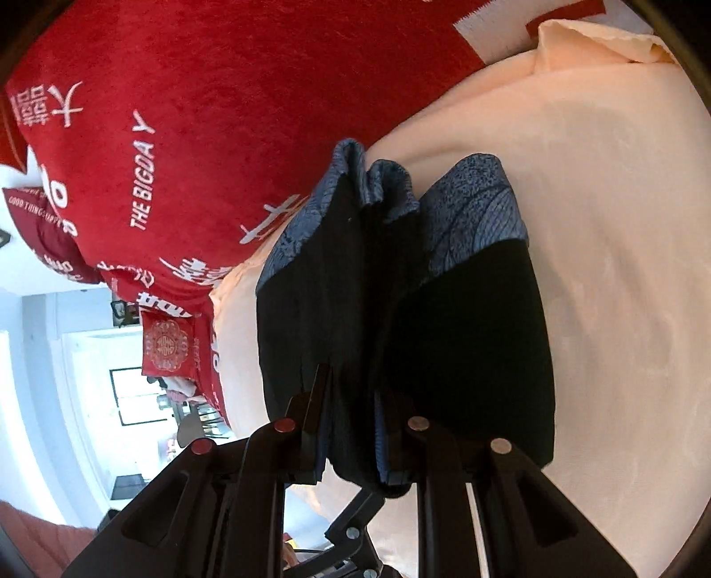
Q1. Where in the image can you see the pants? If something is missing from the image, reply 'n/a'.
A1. 467,347

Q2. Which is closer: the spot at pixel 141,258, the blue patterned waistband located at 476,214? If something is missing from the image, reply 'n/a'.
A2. The blue patterned waistband located at 476,214.

